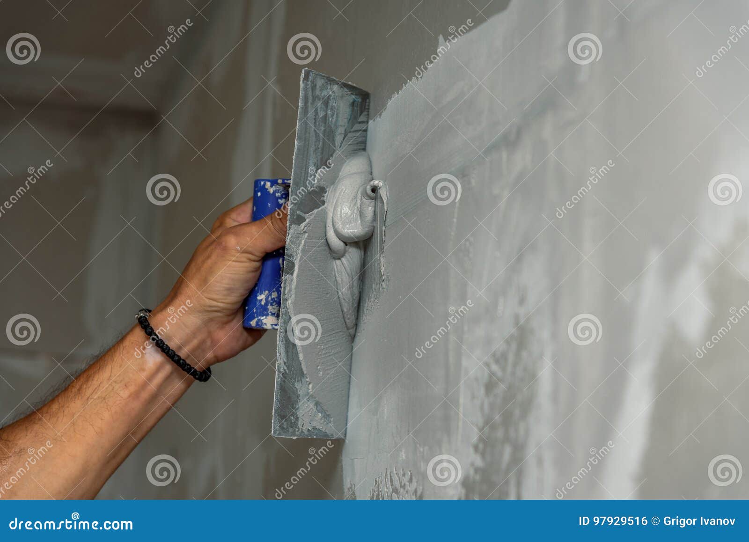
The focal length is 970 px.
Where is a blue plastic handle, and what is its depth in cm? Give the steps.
Location: (272, 261)
Opposite edges: (263, 328), (272, 179)
Apparent size = sqrt((272 - 263)^2 + (328 - 179)^2) = 149 px
Actual size: about 11.4 cm
Distance from the camera = focal length * actual size / apparent size = 970 * 11.4 / 149 = 74.2 cm
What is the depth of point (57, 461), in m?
0.721
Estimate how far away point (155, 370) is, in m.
0.763
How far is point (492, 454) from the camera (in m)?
0.541
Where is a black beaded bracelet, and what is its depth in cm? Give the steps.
Location: (168, 350)
Opposite edges: (135, 314), (205, 381)
Apparent size = sqrt((205 - 135)^2 + (381 - 314)^2) = 97 px
Actual size: about 7.6 cm
Distance from the camera = focal length * actual size / apparent size = 970 * 7.6 / 97 = 76.0 cm
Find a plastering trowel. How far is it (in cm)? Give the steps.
Location: (324, 258)
Opposite edges: (309, 435), (339, 82)
Apparent size = sqrt((339 - 309)^2 + (435 - 82)^2) = 354 px
Actual size: about 25.7 cm
Distance from the camera = focal length * actual size / apparent size = 970 * 25.7 / 354 = 70.4 cm
